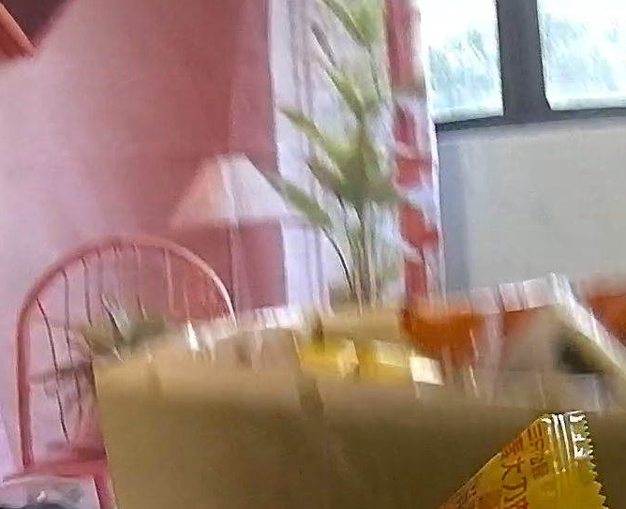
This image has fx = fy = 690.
Q: How far away does the red chair seen at (110,301) sit from the point where this was shot? Roughly is fine.
A: 1.1 m
Q: Estimate the camera's range to the point at (231,293). Roughly is fine.
A: 1.2 m
Q: What's the depth to the point at (480,42)? Roughly is fine.
A: 1.8 m
Q: Which has more distance from the camera: the point at (292,481) or the point at (382,59)?
A: the point at (382,59)
Q: What depth does the camera see the point at (439,260) at? Roughly is fine.
A: 1.5 m
